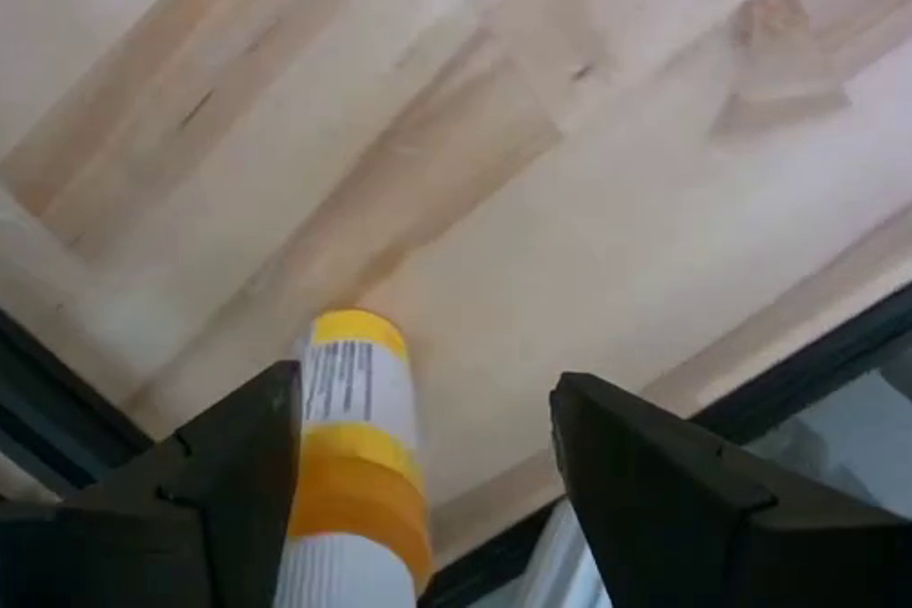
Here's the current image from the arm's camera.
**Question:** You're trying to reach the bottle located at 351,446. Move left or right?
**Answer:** Left.

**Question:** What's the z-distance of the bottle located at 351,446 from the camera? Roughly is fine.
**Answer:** Approx. 0.11 meters.

